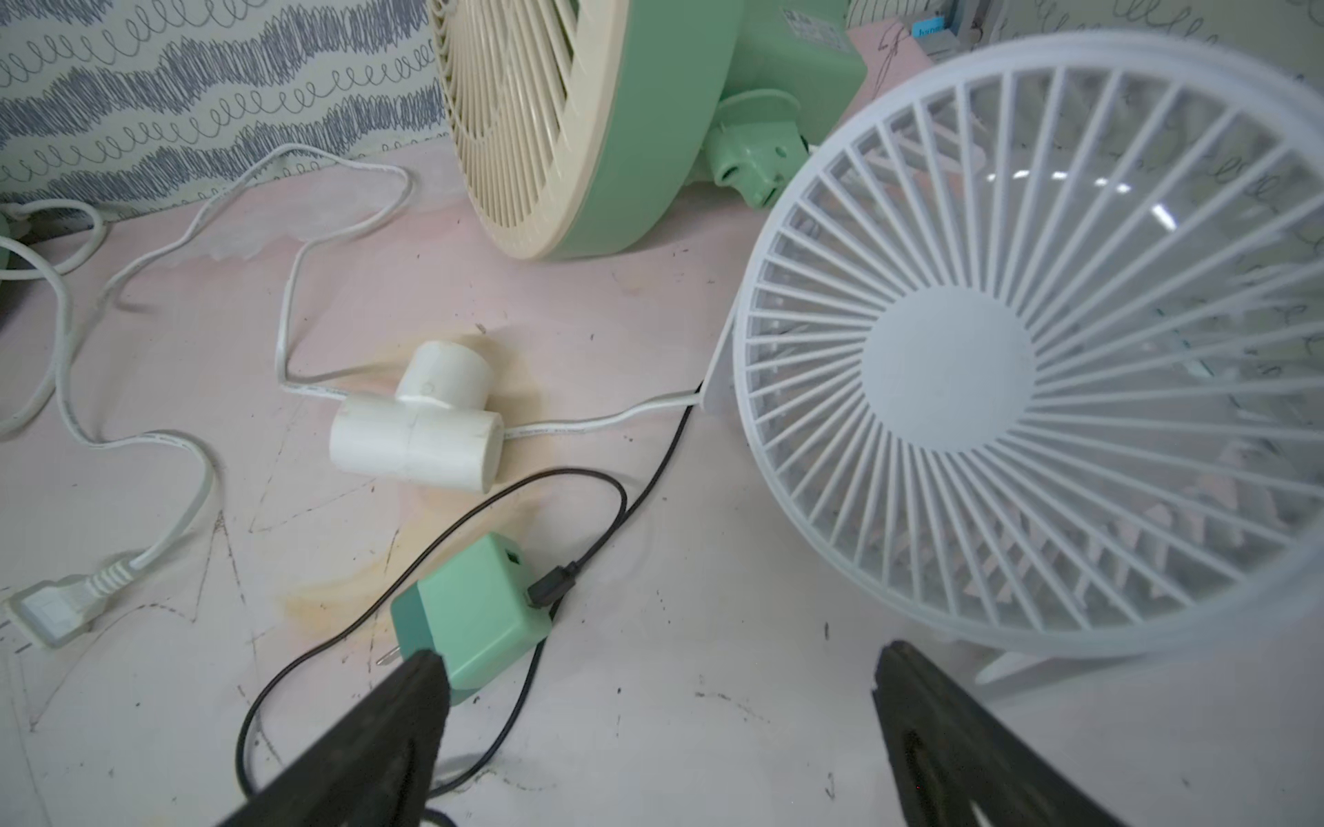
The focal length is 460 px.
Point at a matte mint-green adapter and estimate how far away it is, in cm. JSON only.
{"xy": [466, 613], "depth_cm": 16.5}
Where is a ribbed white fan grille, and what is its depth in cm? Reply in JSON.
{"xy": [1031, 317], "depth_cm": 10.2}
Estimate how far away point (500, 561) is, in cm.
17.4
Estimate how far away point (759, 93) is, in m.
0.196
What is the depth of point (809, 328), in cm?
14.2
